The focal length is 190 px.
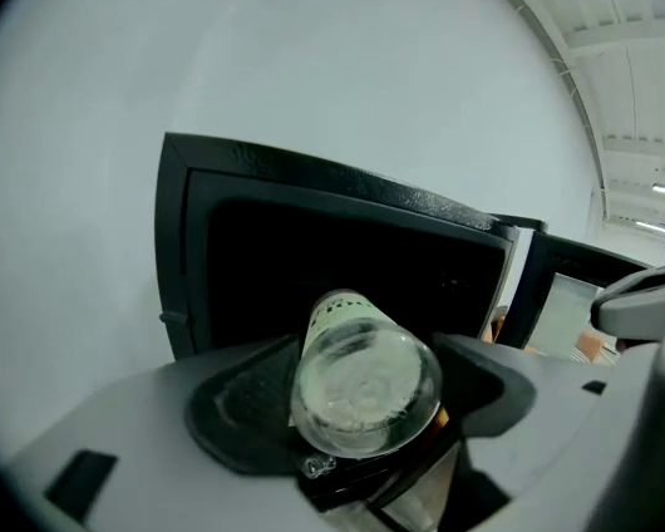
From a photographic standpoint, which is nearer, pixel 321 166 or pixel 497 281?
pixel 321 166

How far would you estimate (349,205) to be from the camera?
4.77 inches

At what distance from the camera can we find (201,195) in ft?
0.312

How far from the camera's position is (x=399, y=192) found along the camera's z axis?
0.127 meters

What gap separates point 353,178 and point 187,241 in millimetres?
110

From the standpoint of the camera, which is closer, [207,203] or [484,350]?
[484,350]

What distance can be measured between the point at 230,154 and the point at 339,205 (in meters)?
0.072

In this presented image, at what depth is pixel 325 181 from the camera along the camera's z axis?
4.40 inches

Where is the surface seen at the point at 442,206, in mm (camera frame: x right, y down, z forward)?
(95, -51, 142)

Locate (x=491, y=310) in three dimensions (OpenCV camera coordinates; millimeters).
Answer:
(236, 75, 227)

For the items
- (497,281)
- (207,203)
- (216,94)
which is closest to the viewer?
(207,203)

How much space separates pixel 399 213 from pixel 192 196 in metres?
0.137

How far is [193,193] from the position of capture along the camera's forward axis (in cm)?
9.4

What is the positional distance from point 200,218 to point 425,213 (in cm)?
16.0

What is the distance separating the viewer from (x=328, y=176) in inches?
4.37

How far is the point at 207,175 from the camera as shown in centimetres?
9.3

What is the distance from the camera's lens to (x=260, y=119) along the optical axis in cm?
32.9

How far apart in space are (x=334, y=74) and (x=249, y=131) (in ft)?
0.787

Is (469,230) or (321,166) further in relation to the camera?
(469,230)

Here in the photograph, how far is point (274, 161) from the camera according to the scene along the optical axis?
10.0 centimetres

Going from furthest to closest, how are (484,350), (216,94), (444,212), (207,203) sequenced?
(216,94) → (444,212) → (207,203) → (484,350)

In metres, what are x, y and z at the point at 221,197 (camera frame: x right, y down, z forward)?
(-0.065, -0.037, 0.099)
